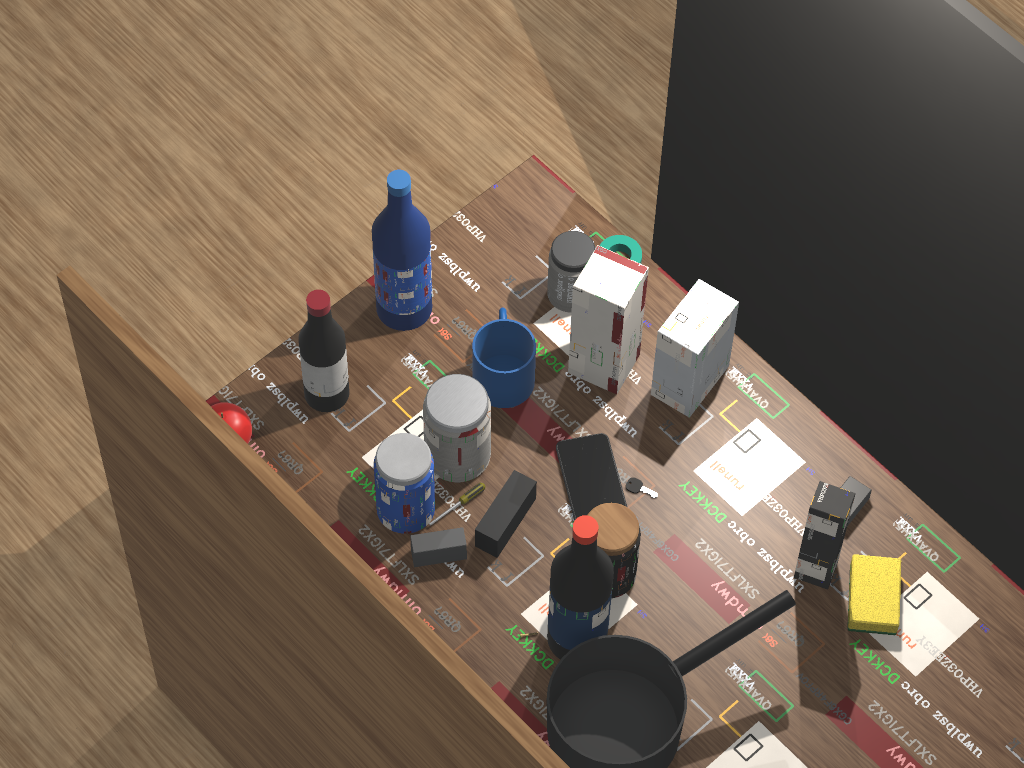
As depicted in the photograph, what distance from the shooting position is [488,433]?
11.291 ft

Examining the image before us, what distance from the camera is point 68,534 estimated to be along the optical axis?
423.8cm

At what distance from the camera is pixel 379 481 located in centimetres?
336.9

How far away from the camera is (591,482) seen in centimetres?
349.8

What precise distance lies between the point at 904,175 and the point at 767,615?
27.00 inches

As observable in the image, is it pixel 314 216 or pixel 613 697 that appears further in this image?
pixel 314 216

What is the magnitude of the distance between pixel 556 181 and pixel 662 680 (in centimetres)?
78.2

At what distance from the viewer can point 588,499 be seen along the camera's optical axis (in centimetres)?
348.5

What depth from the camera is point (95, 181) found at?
4582 mm

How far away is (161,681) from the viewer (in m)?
4.065

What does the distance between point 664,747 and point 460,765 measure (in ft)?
0.956

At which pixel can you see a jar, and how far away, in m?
(458, 427), 3.383 m

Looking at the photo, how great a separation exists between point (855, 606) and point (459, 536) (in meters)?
0.508

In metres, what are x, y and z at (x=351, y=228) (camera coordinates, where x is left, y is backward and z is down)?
(0.271, -4.539, -0.262)

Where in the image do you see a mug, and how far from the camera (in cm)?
(504, 361), 359.5 cm

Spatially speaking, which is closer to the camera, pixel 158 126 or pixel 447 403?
pixel 447 403

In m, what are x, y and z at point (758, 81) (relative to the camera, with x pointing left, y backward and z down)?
(-0.344, -3.758, -0.423)

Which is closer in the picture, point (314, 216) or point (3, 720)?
point (3, 720)

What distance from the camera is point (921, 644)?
339.5cm
